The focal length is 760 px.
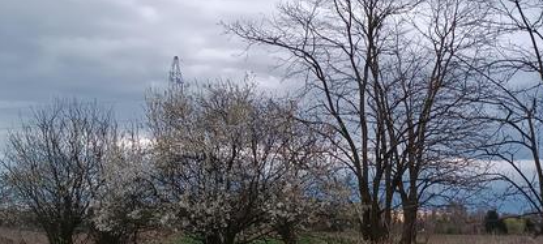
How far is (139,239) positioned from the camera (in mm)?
24474

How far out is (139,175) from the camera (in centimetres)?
1897

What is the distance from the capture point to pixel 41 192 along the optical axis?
2398 centimetres

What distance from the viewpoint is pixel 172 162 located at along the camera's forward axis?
1839cm

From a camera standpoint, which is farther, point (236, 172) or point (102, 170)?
point (102, 170)

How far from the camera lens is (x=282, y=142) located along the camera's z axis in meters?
18.6

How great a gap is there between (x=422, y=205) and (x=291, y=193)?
4.83 meters

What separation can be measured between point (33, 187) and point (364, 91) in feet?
35.6

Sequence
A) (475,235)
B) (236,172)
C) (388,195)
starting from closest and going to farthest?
1. (236,172)
2. (388,195)
3. (475,235)

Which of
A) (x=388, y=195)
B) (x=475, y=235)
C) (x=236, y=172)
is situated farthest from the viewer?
(x=475, y=235)

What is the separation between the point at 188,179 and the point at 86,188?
6.59 m

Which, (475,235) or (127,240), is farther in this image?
(475,235)

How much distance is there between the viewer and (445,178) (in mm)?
20602

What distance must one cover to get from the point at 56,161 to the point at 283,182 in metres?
9.72

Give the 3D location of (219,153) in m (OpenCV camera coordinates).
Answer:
(-1.22, 0.75, 18.04)

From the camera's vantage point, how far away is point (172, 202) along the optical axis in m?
18.2

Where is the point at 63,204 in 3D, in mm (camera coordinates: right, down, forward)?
(-6417, 2542, 23590)

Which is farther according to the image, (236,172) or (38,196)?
(38,196)

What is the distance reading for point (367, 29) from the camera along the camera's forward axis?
21638 millimetres

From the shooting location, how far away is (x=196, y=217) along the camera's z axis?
17.6m

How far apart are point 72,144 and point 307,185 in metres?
9.54

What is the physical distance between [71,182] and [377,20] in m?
10.7

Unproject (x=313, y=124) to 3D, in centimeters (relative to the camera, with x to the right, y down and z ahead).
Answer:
(116, 7, 2068)
